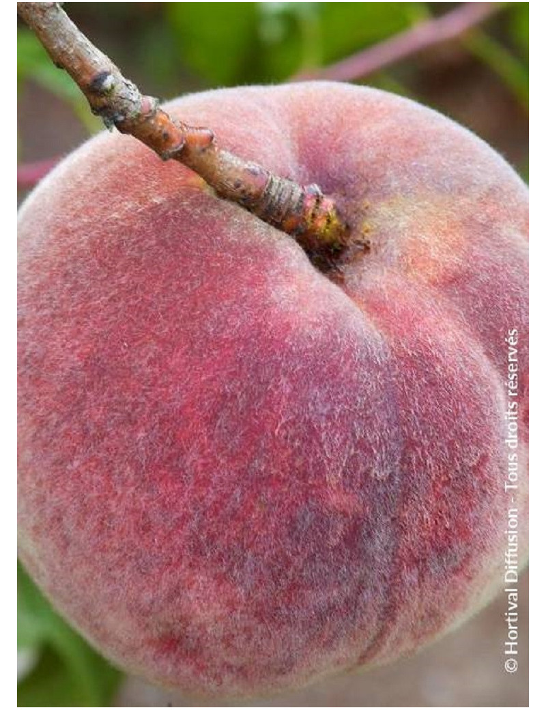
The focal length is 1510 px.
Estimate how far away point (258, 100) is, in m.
0.20
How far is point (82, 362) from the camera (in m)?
0.18
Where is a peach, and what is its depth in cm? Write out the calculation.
Location: (275, 393)
Edges: (185, 691), (364, 91)
Span in pixels = √((364 − 185)² + (691 − 91)²) = 626 px
Real span ≈ 7.4 cm
Distance from the camera = focal length × real span / span in pixels = 1510 × 7.4 / 626 = 17.8 cm
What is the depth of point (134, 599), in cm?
17.7
